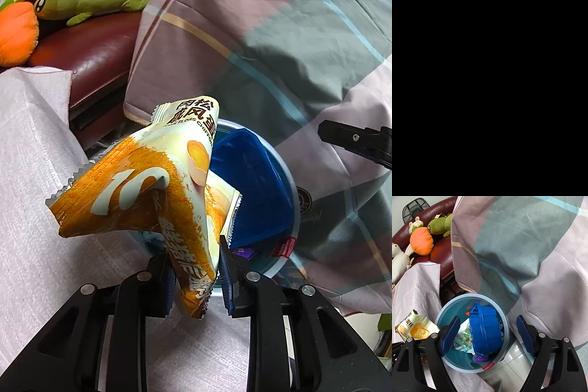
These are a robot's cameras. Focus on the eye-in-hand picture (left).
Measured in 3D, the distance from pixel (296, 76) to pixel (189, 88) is 7 inches.
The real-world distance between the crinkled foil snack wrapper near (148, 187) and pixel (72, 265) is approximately 4 inches.
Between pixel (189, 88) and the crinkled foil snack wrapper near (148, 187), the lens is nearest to the crinkled foil snack wrapper near (148, 187).
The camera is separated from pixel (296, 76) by 7 inches.
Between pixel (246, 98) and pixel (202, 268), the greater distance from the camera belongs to pixel (246, 98).
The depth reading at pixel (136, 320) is 2 inches.
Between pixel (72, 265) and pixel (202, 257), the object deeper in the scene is pixel (72, 265).
